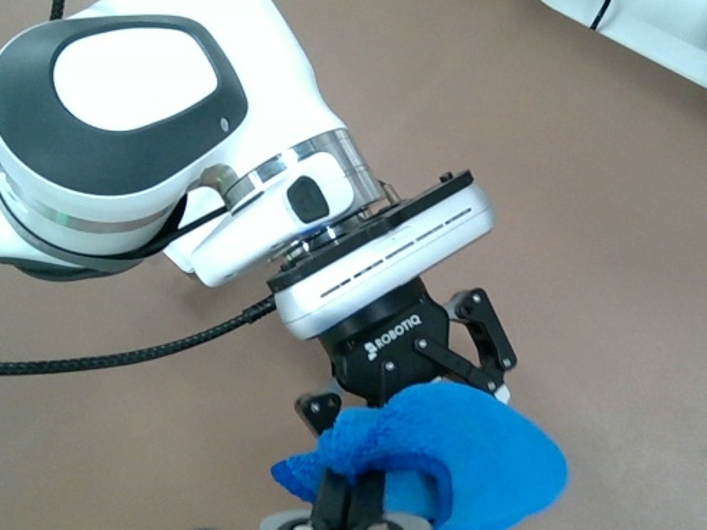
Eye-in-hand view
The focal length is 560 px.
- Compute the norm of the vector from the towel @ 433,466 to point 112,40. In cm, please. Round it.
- 22 centimeters
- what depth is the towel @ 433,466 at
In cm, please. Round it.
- 15 centimeters
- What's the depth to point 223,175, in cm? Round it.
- 29 centimeters
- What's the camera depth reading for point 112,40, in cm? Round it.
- 25 centimeters
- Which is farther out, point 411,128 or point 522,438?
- Point 411,128
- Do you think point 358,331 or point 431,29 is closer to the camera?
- Point 358,331
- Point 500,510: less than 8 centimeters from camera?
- No
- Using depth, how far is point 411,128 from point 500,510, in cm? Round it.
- 54 centimeters
